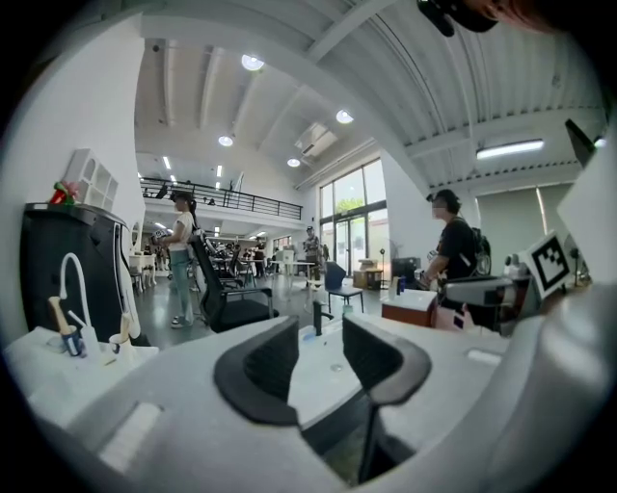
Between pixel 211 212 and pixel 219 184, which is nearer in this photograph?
pixel 211 212

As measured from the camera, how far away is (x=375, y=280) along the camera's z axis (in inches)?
144.72

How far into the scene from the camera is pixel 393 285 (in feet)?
4.01

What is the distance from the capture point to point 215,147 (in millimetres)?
4483

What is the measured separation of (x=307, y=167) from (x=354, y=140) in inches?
107.96

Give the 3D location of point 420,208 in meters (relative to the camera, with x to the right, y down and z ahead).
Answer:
(2.799, -0.952, 3.311)

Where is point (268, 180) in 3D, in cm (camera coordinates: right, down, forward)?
(-209.5, -287.7, 607.5)

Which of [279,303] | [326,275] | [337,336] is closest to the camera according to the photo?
[337,336]

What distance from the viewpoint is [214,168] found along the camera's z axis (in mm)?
4907

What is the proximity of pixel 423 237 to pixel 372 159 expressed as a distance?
126.98 inches

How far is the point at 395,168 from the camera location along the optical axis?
3786 mm

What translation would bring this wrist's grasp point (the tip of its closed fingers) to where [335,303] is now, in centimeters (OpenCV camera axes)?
(36.5, 106.5, 248.6)

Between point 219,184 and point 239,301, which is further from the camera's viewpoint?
point 219,184

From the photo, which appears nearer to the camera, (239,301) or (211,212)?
(239,301)

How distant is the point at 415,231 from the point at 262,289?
3.96m

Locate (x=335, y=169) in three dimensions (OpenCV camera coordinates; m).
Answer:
(0.837, -2.992, 5.438)

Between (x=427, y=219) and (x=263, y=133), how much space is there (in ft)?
20.70

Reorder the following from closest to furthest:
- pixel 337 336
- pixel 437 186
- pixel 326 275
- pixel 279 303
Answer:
pixel 337 336 < pixel 326 275 < pixel 279 303 < pixel 437 186

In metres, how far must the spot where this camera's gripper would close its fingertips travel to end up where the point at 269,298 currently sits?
1.00

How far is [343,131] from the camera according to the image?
14.921 ft

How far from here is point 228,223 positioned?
548.1 centimetres

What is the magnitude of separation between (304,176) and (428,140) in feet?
19.20

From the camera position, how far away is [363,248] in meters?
4.95

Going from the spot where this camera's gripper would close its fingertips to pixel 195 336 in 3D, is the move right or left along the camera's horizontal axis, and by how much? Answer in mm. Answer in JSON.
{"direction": "left", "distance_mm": 1226}

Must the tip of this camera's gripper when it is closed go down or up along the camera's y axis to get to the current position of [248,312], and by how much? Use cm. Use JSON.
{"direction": "down", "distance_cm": 44.8}

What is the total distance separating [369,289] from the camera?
3.74 m

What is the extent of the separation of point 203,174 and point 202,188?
0.68 meters
